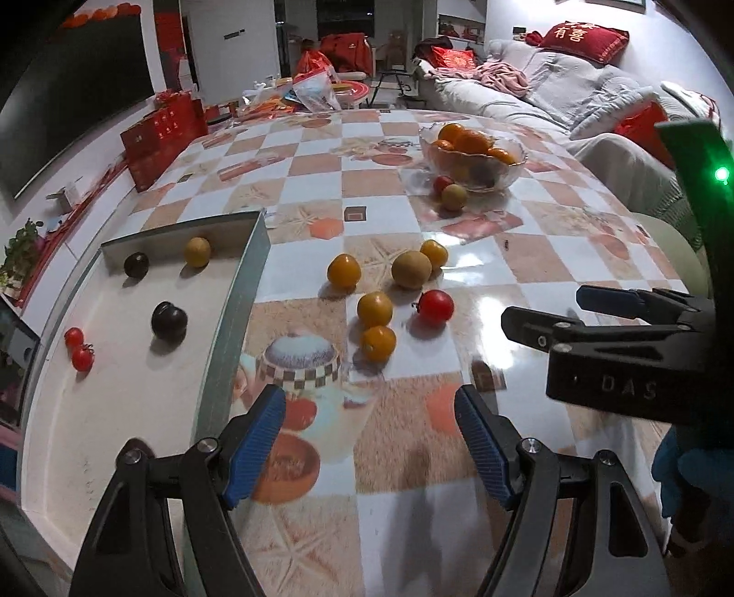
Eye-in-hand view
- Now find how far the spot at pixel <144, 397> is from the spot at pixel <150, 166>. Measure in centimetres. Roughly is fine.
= 230
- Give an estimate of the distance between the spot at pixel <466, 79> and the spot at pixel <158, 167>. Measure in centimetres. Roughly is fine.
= 236
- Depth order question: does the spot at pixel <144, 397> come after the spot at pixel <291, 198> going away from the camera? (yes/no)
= No
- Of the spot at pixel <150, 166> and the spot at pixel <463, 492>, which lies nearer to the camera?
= spot at pixel <463, 492>
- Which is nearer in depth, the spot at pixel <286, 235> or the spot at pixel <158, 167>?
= spot at pixel <286, 235>
